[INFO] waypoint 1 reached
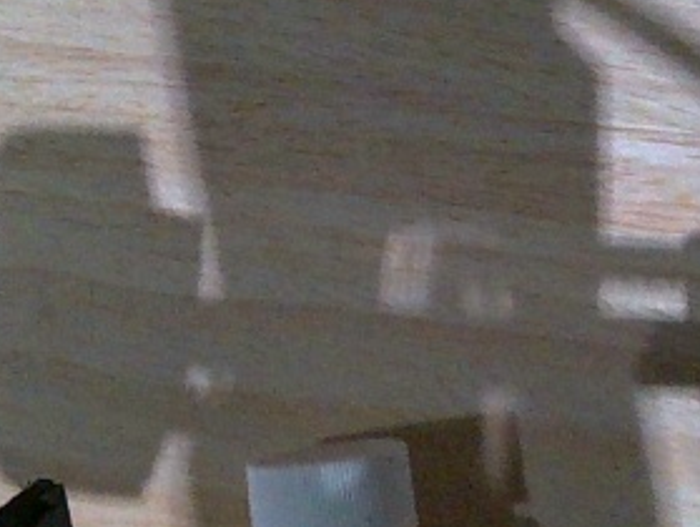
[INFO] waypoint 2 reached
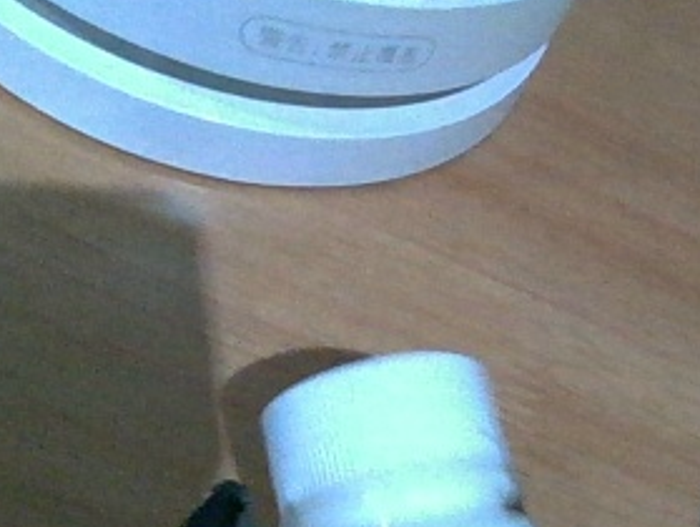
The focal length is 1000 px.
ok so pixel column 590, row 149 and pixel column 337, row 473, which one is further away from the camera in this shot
Pixel column 590, row 149
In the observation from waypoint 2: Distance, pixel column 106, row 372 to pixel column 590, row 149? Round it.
13 centimeters
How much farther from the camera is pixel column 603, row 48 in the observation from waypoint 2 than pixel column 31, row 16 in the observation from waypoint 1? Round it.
7 centimeters
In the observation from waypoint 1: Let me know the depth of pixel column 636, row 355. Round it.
17 centimeters
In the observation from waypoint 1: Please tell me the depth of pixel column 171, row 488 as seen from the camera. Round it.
18 centimeters
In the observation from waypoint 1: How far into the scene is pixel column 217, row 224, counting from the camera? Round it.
19 centimeters
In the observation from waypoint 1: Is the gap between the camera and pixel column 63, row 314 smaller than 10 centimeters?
No
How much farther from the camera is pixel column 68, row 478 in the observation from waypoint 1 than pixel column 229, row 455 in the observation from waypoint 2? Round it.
3 centimeters
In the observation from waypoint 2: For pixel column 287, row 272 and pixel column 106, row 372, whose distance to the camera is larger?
Pixel column 287, row 272
